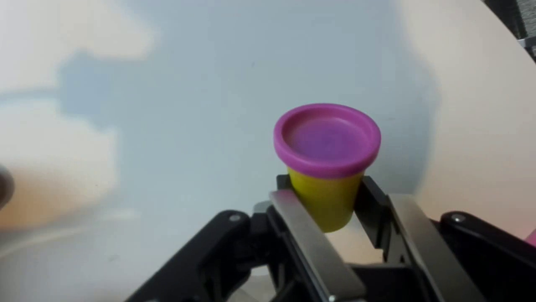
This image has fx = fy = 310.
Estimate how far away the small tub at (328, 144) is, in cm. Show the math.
True size ≈ 4.8 cm
Opposite edges: (309, 104), (355, 196)
Size in the image = √((355 − 309)² + (196 − 104)²) = 103 px
Distance = focal length × true size / size in the image = 310 × 4.8 / 103 = 14.4 cm
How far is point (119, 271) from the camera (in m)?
0.225
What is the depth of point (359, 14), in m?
0.224
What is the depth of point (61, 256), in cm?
21.5
